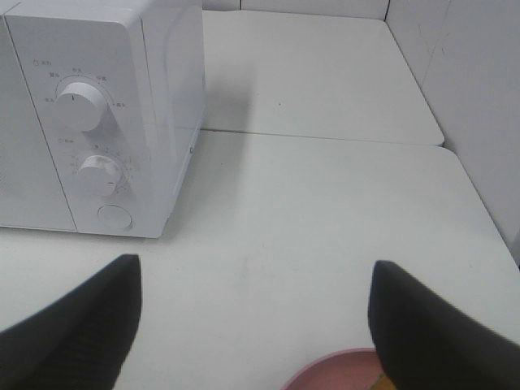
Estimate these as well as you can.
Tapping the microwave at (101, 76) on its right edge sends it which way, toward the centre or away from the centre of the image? away from the centre
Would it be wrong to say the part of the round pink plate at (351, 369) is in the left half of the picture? yes
